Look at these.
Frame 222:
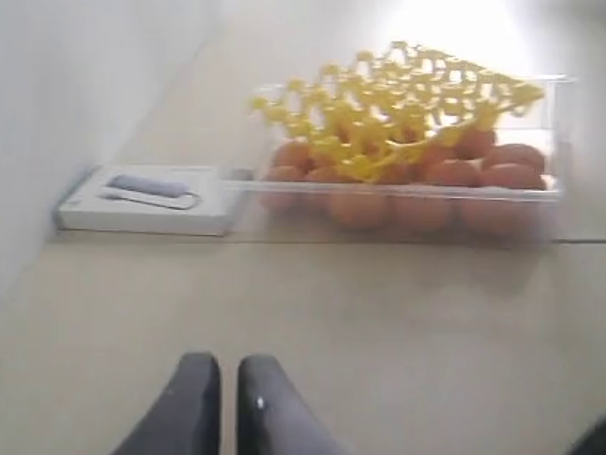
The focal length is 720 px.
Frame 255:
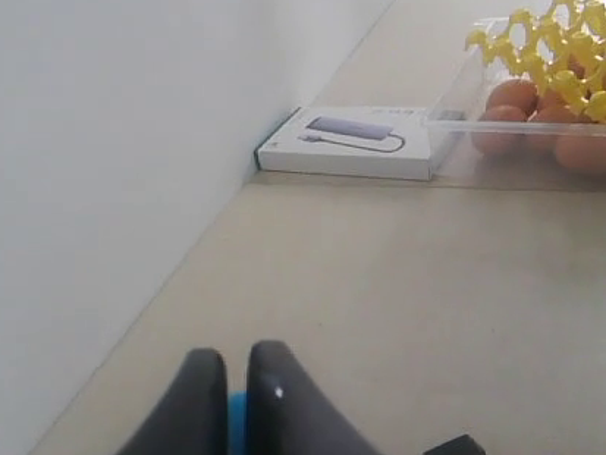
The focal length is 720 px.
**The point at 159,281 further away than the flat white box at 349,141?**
no

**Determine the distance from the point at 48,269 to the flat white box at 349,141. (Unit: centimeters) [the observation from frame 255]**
33.1

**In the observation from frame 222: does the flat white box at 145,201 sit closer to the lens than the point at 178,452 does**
no

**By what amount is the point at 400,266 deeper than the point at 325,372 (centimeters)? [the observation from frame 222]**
9.8

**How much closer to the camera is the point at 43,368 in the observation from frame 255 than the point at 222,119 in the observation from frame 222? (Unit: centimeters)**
44.2

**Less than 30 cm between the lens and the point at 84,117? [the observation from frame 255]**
no

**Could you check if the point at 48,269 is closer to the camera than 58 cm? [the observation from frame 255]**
yes

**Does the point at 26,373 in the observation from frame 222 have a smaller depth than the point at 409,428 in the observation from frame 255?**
no

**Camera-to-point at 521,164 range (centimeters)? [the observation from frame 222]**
63.7

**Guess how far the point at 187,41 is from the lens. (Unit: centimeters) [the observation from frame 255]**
57.1

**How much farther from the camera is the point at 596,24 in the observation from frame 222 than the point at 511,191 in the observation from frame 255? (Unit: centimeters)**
42.2

